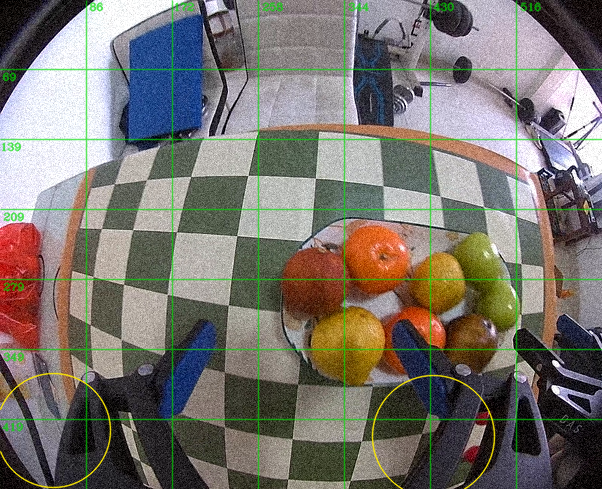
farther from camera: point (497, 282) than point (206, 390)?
nope
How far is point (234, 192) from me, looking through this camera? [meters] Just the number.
0.252
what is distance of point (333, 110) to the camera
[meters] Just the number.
0.623
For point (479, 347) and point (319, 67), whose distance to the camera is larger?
point (319, 67)
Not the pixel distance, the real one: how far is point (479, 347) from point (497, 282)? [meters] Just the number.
0.081
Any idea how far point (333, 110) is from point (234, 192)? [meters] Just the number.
0.562
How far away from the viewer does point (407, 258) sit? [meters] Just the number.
0.188
